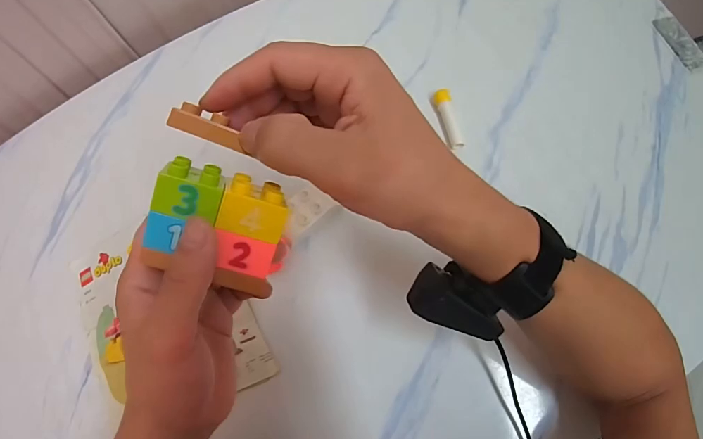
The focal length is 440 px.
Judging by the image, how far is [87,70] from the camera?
0.486 meters

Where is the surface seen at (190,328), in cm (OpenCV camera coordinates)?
(-7.2, 5.0, 18.3)

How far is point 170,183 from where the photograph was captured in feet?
0.605

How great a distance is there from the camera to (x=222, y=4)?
0.513m

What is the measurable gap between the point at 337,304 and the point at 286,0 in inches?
14.70

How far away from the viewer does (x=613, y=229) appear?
1.178 feet

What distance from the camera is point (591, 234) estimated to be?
1.198ft

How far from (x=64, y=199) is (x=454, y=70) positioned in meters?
0.469

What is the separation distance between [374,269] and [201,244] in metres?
0.211

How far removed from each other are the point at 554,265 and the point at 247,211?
165 mm

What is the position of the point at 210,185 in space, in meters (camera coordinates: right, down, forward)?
(-0.065, -0.016, 0.193)

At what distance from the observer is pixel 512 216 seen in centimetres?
21.3

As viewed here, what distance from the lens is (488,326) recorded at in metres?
0.272

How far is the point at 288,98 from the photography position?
237 millimetres

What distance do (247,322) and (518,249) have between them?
0.817 feet

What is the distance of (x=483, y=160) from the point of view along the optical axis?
0.398 meters

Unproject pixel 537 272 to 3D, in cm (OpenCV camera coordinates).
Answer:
(10.2, 2.6, 21.8)
